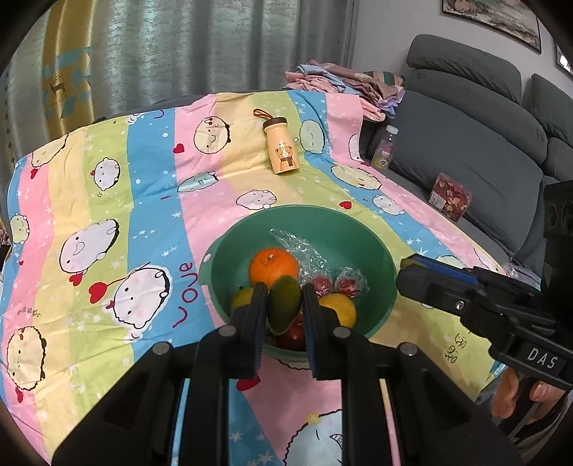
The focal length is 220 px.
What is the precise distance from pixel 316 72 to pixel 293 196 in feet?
1.683

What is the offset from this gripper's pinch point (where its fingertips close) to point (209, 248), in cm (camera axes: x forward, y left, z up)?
(11.5, 9.1, 1.8)

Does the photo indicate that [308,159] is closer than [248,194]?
No

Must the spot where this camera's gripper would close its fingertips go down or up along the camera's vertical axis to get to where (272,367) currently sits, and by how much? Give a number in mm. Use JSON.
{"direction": "down", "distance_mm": 112}

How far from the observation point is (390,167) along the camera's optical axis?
71.4 cm

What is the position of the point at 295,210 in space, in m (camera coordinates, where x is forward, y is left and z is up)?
(0.303, -0.011, 0.033)

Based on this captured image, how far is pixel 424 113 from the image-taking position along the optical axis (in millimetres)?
600

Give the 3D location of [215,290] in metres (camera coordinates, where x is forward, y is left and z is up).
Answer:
(0.206, 0.071, -0.056)

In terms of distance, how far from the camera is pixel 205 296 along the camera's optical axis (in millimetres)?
273

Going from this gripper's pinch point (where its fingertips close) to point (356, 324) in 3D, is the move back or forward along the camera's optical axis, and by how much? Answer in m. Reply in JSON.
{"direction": "forward", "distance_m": 0.089}

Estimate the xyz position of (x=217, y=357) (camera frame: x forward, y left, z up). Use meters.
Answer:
(0.063, 0.024, -0.041)

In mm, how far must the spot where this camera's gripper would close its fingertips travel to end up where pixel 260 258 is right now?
143

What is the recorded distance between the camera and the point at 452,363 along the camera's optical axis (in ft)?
0.637

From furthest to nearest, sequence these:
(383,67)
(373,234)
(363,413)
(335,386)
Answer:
(383,67), (373,234), (335,386), (363,413)

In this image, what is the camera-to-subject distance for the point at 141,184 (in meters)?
0.432

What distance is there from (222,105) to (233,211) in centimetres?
28.6

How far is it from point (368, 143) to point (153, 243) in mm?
812

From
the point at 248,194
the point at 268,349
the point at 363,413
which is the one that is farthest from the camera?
the point at 248,194

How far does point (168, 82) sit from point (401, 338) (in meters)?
1.054

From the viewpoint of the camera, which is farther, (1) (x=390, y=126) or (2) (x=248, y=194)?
(1) (x=390, y=126)

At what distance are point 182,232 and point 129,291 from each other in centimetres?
14.3

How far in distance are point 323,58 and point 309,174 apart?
986 millimetres

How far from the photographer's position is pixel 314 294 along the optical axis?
108mm

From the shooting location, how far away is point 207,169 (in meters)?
0.495

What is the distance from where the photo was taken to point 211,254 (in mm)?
234

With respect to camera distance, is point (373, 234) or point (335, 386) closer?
point (335, 386)

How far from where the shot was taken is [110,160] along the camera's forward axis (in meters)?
0.363
